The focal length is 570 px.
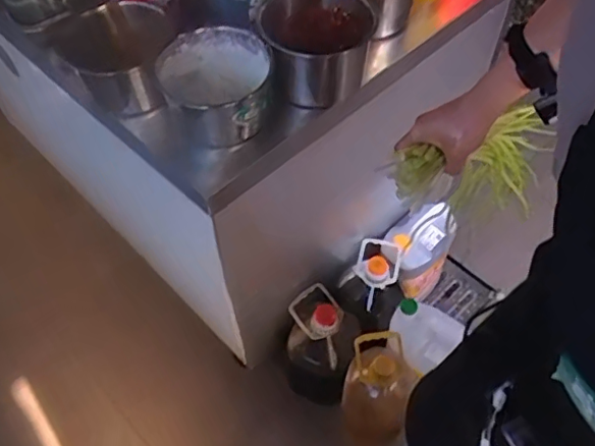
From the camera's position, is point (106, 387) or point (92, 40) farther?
point (106, 387)

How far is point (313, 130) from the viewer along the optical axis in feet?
2.85

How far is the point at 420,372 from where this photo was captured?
123.0 cm

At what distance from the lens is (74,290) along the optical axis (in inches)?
62.06

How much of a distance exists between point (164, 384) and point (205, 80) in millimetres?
879

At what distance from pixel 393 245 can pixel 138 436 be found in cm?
78.0

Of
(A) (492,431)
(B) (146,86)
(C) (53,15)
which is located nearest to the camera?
(A) (492,431)

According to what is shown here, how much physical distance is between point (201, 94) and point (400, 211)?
0.67 metres

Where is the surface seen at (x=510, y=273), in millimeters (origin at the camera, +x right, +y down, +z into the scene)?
(612, 145, 1644)

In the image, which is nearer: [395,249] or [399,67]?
[399,67]

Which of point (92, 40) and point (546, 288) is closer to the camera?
point (546, 288)

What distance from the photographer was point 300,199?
1.27m

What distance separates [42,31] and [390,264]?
84.1cm

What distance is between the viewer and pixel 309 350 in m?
1.25

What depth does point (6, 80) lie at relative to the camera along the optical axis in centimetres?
144.4

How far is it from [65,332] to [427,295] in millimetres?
1005

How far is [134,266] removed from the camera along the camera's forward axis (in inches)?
63.91

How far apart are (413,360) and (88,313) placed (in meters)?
0.89

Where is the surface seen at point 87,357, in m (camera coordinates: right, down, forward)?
(-0.556, 0.357, 1.516)

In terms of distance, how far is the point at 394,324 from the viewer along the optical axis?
1.23m

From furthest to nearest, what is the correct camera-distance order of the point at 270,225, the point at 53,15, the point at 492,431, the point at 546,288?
the point at 270,225 > the point at 53,15 > the point at 546,288 > the point at 492,431

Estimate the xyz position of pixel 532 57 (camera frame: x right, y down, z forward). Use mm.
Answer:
(254, -179, 620)

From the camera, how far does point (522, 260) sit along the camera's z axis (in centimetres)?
163.7
